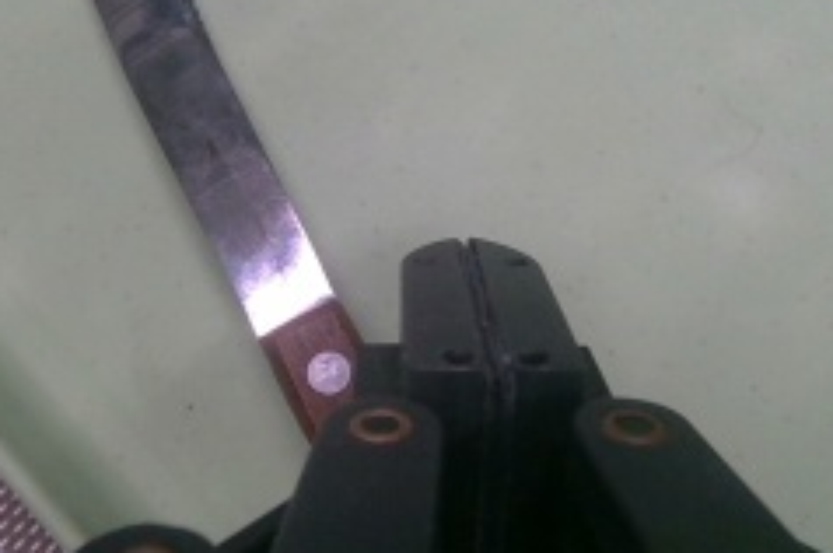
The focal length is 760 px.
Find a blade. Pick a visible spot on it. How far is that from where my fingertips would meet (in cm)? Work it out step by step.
Where the fingertips would meet: at (450, 313), depth ~ 11.4 cm
Blade: at (176, 89), depth ~ 12.7 cm
Forward = object depth - fingertip depth = 12.7 - 11.4 = 1.3 cm
Right of the fingertips ~ -4.5 cm
Down from the fingertips ~ -3.7 cm
Total distance = sqrt(forward**2 + right**2 + down**2) = sqrt(1.3**2 + (-4.5)**2 + (-3.7)**2) = 6.0 cm
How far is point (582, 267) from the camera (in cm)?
12.0
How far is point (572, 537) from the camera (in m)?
0.073
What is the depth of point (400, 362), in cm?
8.0
